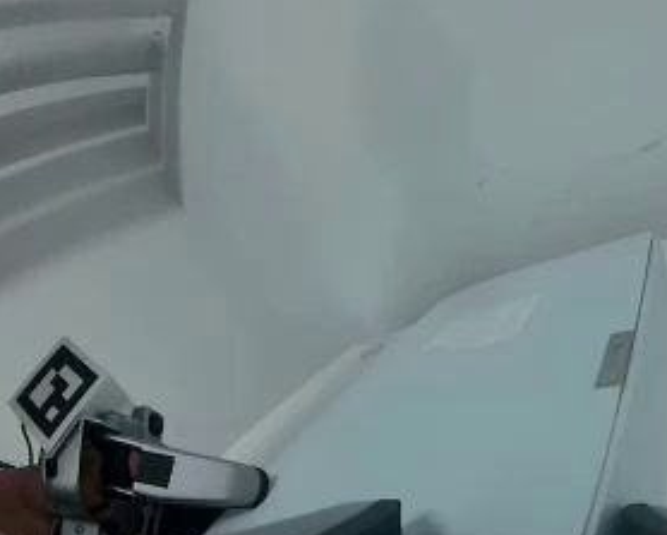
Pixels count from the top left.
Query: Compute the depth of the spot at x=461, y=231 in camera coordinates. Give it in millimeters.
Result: approximately 668 mm
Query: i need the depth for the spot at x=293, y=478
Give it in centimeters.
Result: approximately 16.8 cm
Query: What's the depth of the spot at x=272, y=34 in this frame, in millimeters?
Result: approximately 826 mm
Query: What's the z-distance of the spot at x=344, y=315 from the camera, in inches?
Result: approximately 39.1 in
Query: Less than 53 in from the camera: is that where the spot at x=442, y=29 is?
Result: yes
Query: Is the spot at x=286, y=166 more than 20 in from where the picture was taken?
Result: yes
